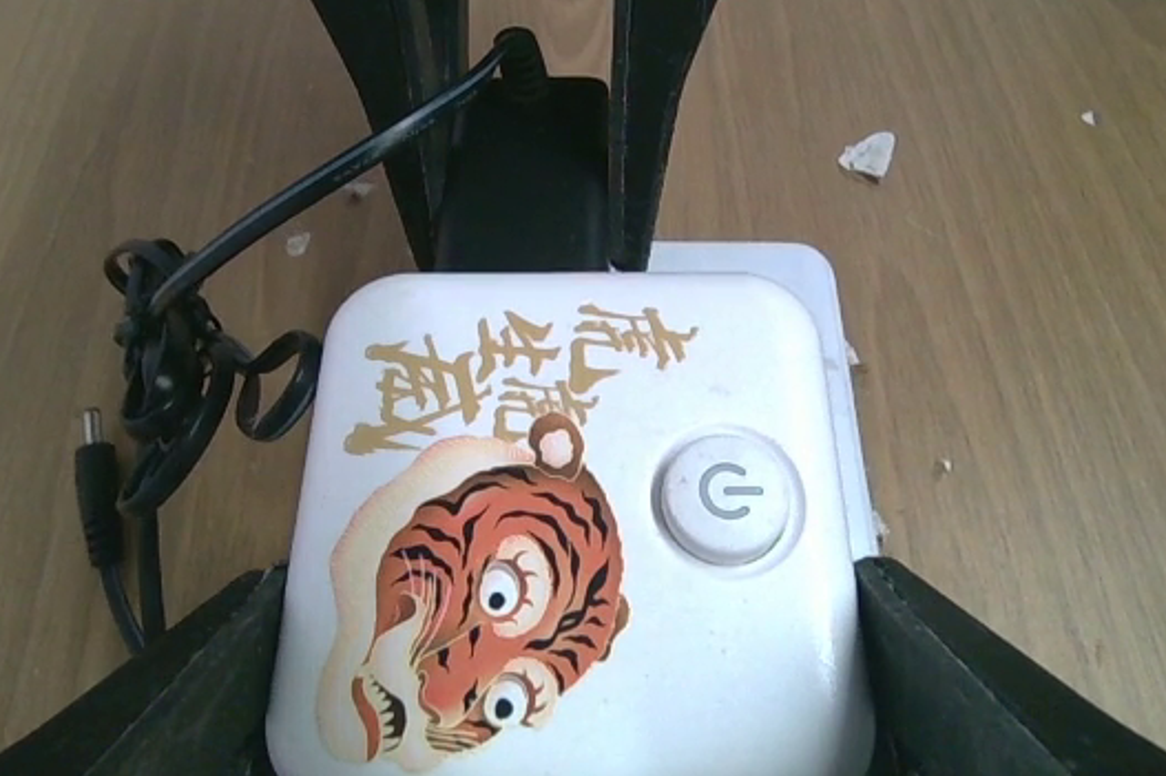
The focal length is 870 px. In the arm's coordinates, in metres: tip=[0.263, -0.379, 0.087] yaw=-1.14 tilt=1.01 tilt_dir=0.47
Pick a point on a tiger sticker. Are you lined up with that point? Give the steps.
Tiger sticker: at (479, 567)
Going straight down, the gripper lands at: (574, 623)
Offset right in the picture ≈ -0.007 m
Offset up in the picture ≈ 0.001 m
Picture right, in the arm's axes = (cos(yaw), sin(yaw)) = (cos(-1.14), sin(-1.14)) = (0.418, -0.909)
Picture up, in the arm's axes = (-sin(yaw), cos(yaw)) = (0.909, 0.418)
Move = offset right × picture right + offset up × picture up = -0.007 × (0.418, -0.909) + 0.001 × (0.909, 0.418) = (-0.002, 0.007) m
New position = tip + move = (0.263, -0.379) + (-0.002, 0.007) = (0.261, -0.372) m
Distance to move = √((-0.002)² + 0.007²) = 0.007 m
Lined up (within 0.02 m)? 0.007 < 0.02, so yes
